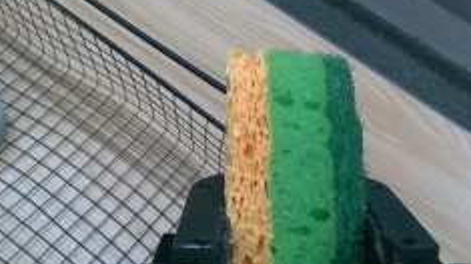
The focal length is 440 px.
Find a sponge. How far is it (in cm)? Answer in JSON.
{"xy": [295, 173], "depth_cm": 8.2}
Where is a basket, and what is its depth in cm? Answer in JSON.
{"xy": [57, 217], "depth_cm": 29.2}
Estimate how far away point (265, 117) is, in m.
0.087
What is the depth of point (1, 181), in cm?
29.4
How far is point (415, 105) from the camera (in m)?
0.391
